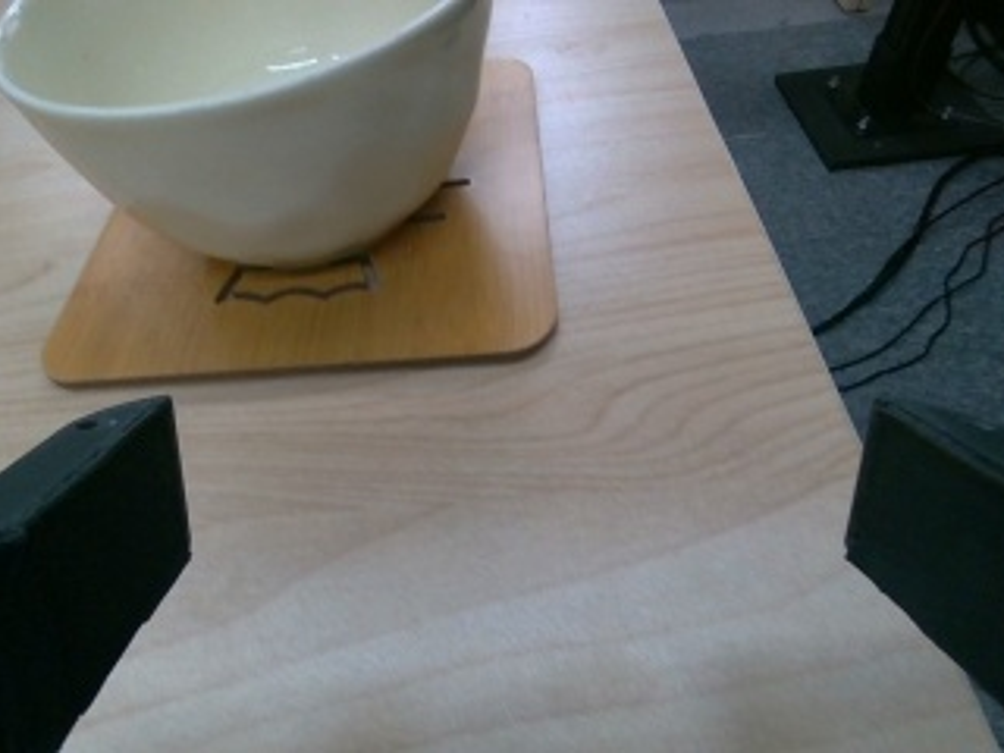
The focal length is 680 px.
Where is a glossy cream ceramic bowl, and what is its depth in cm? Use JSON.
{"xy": [258, 117], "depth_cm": 13.1}
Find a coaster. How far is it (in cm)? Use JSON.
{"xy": [170, 315], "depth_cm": 18.9}
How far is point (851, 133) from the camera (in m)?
1.210
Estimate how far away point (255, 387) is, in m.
0.174
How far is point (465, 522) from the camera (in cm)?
14.4
